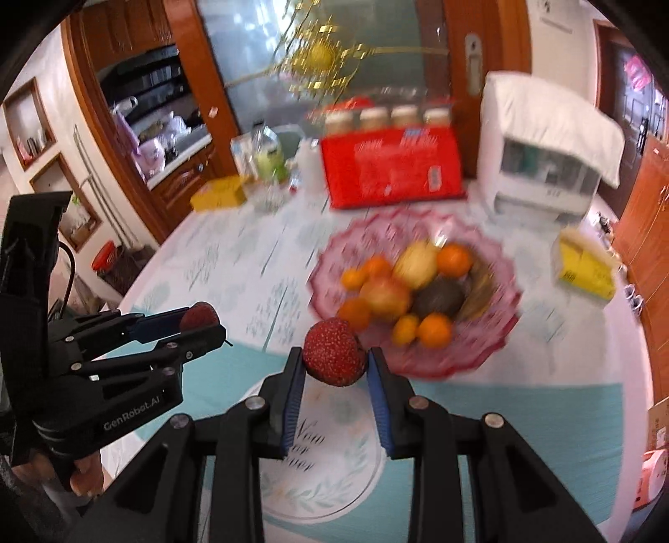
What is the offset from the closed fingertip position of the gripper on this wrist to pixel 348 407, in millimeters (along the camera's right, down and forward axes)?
(14, 109, 156)

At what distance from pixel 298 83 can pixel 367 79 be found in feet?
0.588

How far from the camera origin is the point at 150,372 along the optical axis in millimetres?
93

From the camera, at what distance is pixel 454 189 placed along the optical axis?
46.3cm

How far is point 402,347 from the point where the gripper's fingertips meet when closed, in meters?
0.189

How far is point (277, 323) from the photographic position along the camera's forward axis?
379mm

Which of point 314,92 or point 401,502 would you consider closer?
point 401,502

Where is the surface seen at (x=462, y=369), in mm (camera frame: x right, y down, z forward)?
(127, 82, 222)

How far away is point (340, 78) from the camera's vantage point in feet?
1.516

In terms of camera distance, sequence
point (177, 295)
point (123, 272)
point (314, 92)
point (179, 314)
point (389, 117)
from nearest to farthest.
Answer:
point (179, 314)
point (389, 117)
point (177, 295)
point (314, 92)
point (123, 272)

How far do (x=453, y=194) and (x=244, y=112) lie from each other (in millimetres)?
619

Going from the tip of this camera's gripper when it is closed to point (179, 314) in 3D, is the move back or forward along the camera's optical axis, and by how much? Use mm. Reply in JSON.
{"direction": "forward", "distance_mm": 38}

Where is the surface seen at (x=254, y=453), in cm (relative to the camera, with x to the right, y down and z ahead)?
(-2.4, 4.9, 6.1)

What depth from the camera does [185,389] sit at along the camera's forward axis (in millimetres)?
329

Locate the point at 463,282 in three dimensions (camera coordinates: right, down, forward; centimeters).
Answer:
(16.9, -0.7, 30.7)

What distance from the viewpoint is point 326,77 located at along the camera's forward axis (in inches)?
18.29

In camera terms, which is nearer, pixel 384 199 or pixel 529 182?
pixel 529 182

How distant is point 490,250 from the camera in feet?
1.049

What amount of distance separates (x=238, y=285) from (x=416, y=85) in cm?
60.6

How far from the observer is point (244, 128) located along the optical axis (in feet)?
2.065

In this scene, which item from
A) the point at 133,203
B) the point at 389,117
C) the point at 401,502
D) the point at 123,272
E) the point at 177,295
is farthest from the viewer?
the point at 123,272

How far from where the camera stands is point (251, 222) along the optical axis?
572 mm

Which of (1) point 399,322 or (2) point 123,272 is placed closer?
(1) point 399,322

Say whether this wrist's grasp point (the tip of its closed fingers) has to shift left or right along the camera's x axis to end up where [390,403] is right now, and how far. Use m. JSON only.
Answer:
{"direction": "right", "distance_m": 0.018}

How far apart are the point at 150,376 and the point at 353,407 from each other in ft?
0.805

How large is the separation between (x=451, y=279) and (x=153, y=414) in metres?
0.328

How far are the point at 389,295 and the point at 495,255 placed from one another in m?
0.174
